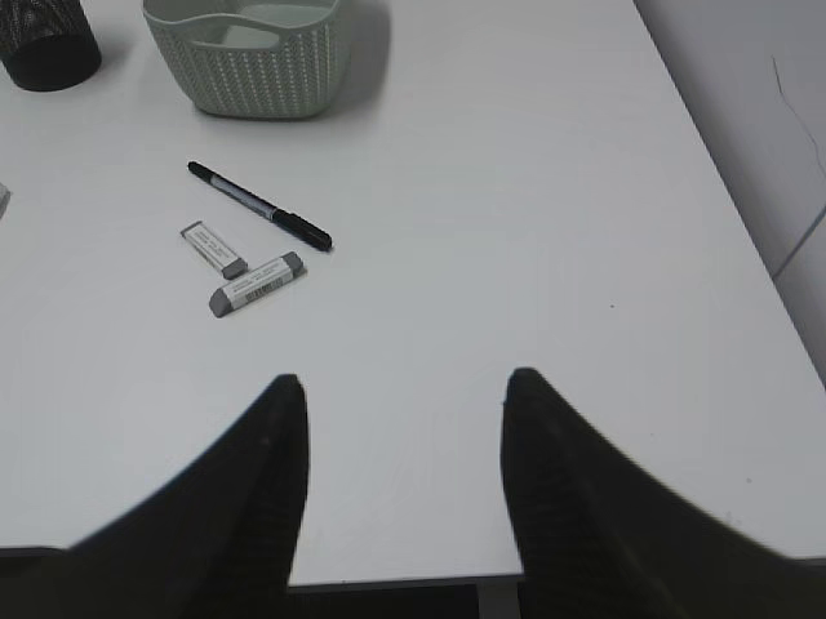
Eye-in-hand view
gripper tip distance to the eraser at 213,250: 33.9cm
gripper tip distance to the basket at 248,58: 41.6cm
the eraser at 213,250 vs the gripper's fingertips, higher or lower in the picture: higher
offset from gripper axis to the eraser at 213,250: 12.7cm left, then 8.2cm down
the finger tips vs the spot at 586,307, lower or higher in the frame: lower
